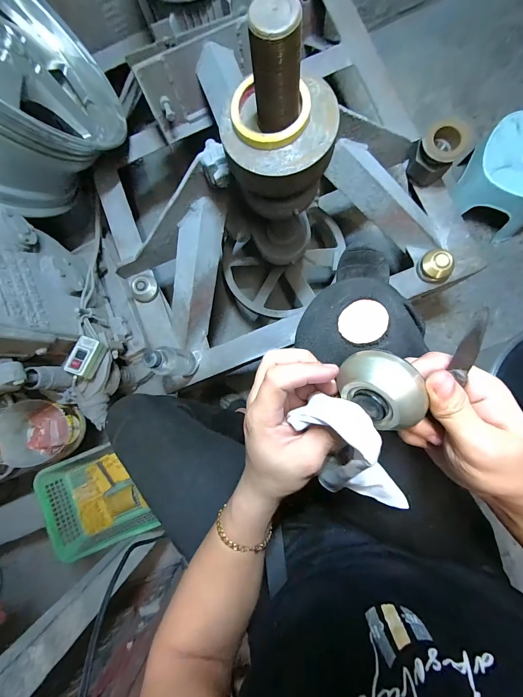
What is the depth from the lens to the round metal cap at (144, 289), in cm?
69.8
